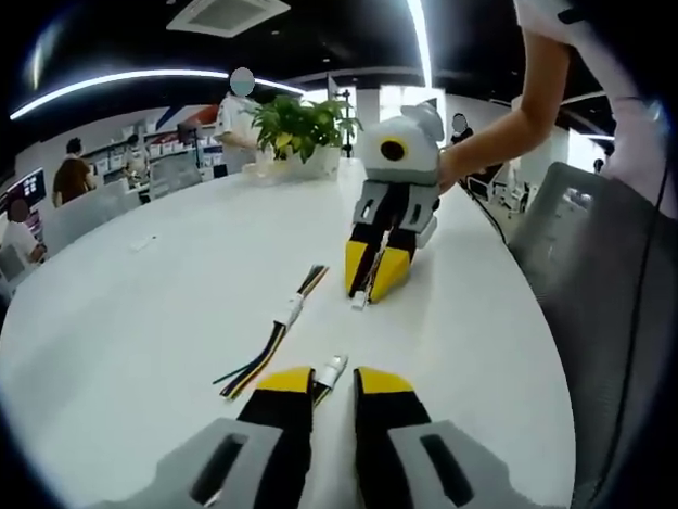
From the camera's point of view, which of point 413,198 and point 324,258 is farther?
point 324,258

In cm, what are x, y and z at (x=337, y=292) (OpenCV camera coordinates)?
(-0.1, 3.4, 20.3)

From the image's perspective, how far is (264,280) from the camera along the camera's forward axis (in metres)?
0.22

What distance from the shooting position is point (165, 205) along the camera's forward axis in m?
0.60

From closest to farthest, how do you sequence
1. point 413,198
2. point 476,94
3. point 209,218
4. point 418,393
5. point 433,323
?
1. point 418,393
2. point 433,323
3. point 413,198
4. point 209,218
5. point 476,94

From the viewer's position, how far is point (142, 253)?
0.28m

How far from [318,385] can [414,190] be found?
0.20 metres

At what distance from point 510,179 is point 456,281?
4.75 metres

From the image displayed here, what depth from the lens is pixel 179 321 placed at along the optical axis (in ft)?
0.52

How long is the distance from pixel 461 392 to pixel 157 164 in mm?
2835

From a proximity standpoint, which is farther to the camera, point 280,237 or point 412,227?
point 280,237

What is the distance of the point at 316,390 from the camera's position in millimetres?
114

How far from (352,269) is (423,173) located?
118mm

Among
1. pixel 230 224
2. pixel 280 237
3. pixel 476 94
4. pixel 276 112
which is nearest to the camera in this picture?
pixel 280 237

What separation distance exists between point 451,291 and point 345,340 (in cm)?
11.8

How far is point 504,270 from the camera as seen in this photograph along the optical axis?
0.758 feet

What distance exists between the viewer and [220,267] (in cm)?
24.0

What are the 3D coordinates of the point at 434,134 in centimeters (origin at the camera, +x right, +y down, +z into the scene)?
(9.5, -12.1, 19.2)

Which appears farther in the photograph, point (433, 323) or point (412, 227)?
point (412, 227)

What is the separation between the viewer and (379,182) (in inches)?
9.54

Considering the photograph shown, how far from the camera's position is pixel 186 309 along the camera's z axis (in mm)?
172

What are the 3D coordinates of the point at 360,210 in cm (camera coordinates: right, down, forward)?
(2.2, -4.6, 23.1)

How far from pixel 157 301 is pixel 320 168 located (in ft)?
2.17
